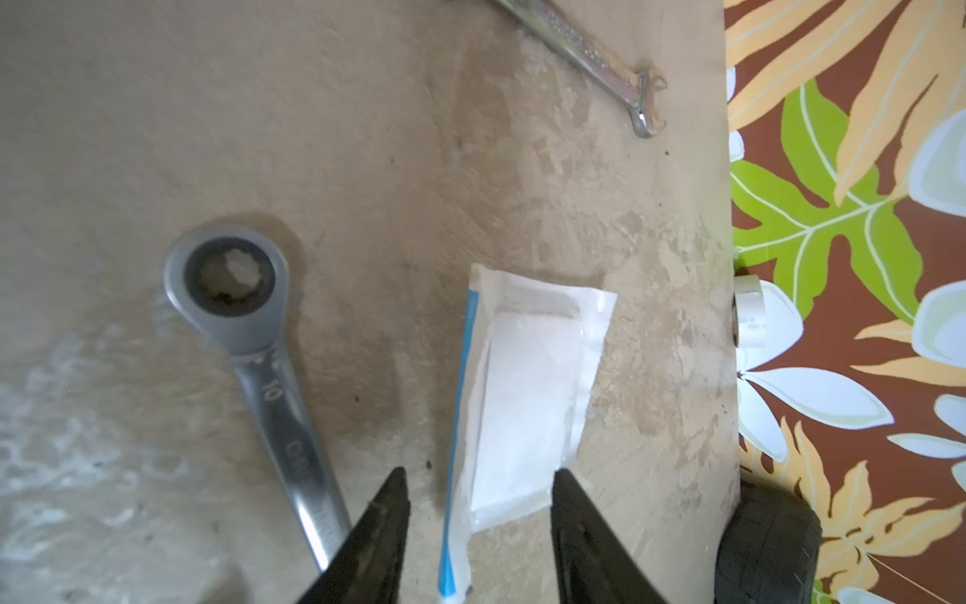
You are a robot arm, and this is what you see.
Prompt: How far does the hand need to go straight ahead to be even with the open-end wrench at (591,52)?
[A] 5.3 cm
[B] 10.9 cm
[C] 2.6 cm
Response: B

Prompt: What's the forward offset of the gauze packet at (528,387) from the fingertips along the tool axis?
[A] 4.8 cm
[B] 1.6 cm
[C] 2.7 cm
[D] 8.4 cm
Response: A

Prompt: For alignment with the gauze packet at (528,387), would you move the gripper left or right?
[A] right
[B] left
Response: A

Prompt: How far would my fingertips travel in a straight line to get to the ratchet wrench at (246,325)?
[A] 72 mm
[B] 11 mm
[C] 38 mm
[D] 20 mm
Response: A

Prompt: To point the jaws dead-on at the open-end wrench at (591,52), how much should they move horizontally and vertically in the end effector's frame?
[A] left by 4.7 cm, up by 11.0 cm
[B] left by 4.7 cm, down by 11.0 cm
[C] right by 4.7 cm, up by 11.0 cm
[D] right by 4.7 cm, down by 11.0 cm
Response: C

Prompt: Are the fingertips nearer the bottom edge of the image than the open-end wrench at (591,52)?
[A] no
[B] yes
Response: B

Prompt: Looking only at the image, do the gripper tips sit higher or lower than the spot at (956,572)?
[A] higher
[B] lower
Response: A

